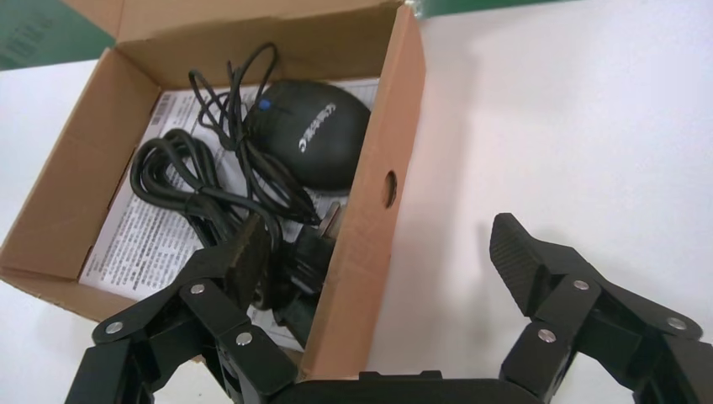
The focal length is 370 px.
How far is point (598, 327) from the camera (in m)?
0.098
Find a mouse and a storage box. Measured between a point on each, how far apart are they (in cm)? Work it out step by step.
Mouse: at (308, 118), depth ≈ 19.6 cm
Storage box: at (342, 39), depth ≈ 21.6 cm
Difference in the image plane ≈ 5.4 cm
Depth difference = 21.6 - 19.6 = 2.0 cm
Distance = √(difference in the image plane² + depth difference²) = √(5.4² + 2.0²) = 5.8 cm
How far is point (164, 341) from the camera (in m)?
0.094
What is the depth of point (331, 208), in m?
0.205
